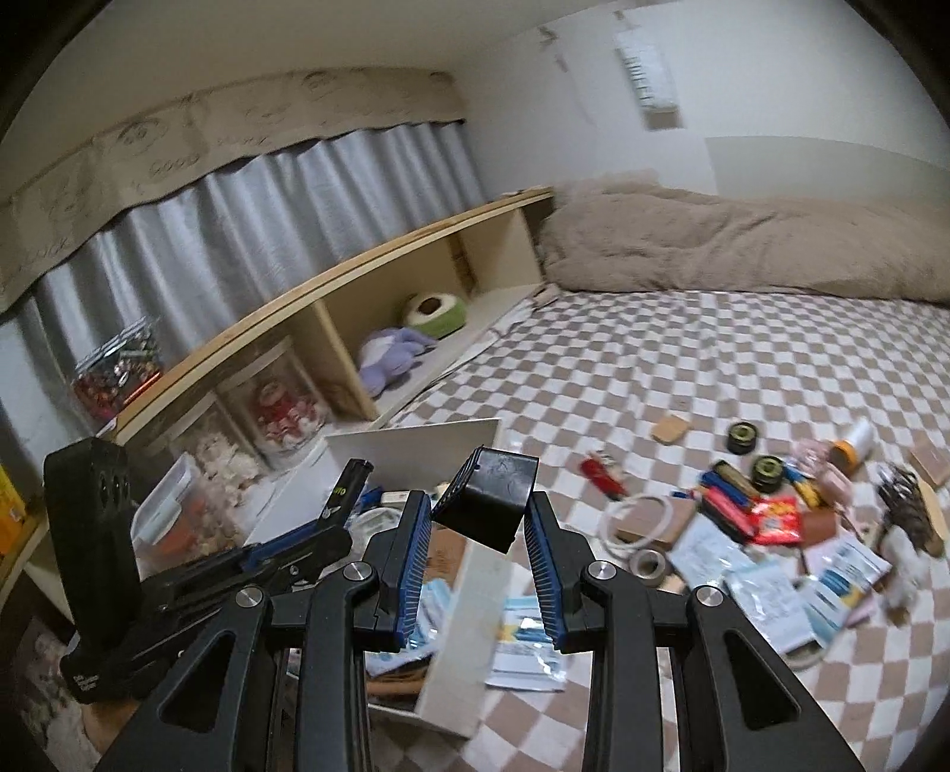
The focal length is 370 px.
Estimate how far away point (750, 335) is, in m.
0.563
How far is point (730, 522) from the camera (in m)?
0.292
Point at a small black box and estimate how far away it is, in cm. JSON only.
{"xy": [490, 501], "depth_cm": 10.6}
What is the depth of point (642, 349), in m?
0.654
